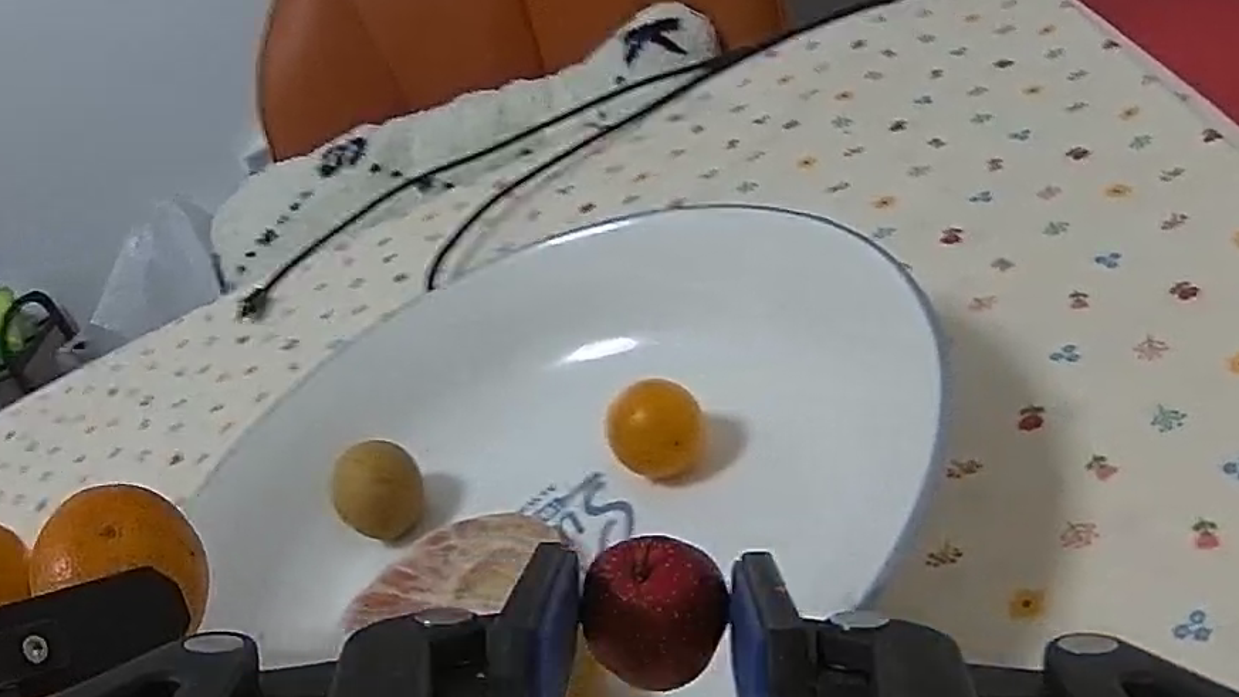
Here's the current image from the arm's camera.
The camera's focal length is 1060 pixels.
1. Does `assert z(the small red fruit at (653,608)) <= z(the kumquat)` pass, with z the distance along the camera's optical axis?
yes
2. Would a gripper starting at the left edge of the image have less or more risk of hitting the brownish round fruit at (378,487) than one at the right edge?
more
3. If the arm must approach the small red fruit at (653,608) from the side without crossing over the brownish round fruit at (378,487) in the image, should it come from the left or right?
right
